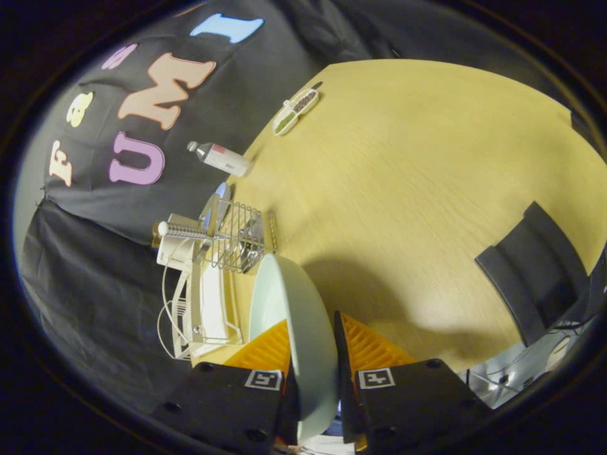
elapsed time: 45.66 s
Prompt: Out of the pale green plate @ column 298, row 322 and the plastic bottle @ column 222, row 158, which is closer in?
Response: The pale green plate

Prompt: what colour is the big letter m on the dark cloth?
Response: orange

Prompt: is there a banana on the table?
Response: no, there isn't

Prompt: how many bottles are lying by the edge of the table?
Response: there is one bottle.

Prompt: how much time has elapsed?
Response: 45.66 seconds have elapsed.

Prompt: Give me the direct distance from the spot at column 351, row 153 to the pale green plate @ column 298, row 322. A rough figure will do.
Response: About 0.23 m

